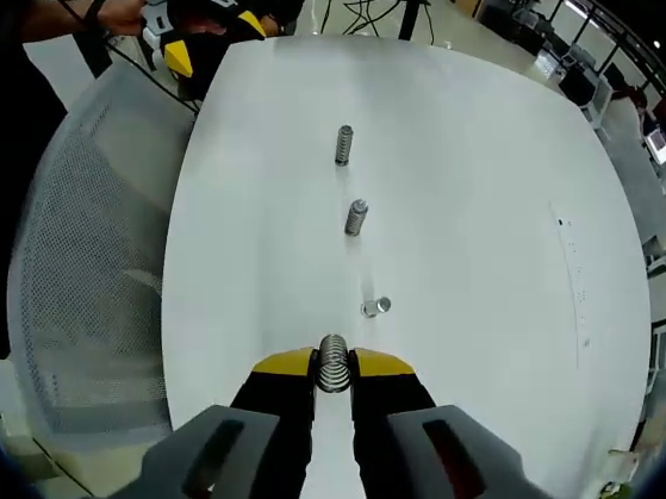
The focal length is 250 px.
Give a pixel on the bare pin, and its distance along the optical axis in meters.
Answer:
(375, 305), 0.194 meters

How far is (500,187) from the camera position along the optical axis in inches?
11.96

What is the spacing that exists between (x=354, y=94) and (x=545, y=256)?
38.3cm

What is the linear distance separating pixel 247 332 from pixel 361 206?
0.16 metres

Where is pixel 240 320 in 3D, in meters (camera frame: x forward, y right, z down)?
(0.231, -0.092, 0.071)

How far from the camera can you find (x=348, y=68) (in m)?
0.36

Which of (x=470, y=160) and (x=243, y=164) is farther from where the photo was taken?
(x=470, y=160)

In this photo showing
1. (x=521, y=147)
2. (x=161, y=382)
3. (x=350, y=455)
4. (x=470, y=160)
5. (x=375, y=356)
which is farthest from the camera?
(x=521, y=147)

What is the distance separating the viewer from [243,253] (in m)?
0.25

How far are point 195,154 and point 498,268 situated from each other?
0.42 meters

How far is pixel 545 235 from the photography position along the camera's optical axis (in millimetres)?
286

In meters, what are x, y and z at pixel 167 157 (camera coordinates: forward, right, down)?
(0.286, -0.237, -0.129)

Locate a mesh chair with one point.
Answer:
(94, 249)

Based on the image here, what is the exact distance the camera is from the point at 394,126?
1.054 feet

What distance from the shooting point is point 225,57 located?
0.37 metres

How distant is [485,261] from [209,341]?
0.32m

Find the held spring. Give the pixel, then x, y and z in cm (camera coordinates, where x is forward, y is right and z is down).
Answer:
(331, 362), at (11.0, 0.0, 5.3)

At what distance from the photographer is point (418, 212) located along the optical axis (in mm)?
280

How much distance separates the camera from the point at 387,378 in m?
0.08

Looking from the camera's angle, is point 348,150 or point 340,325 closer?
point 340,325
